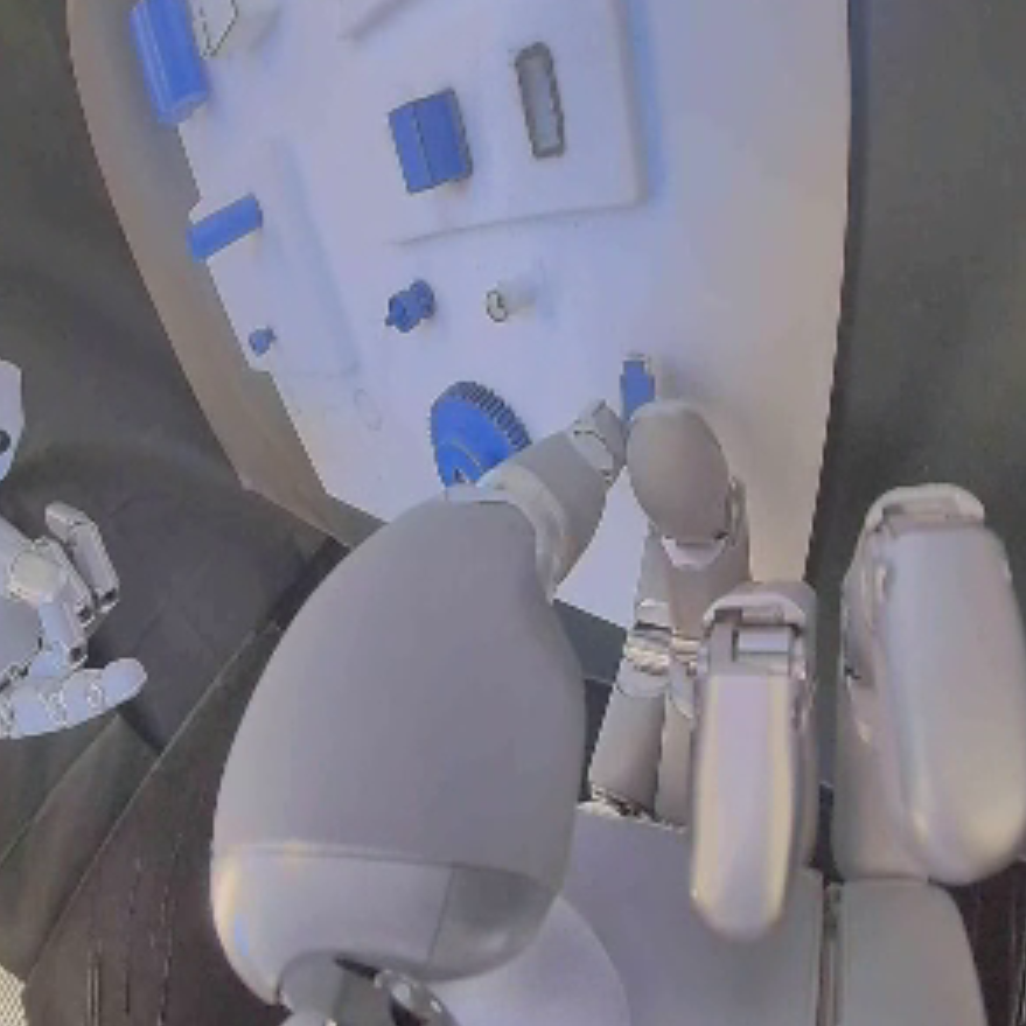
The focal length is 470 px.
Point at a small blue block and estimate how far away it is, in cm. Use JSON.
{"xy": [432, 148], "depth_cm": 11.8}
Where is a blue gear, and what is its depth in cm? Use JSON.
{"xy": [474, 428], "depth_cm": 19.6}
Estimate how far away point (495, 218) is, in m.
0.138
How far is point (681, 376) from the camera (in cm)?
14.2
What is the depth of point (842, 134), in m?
0.081
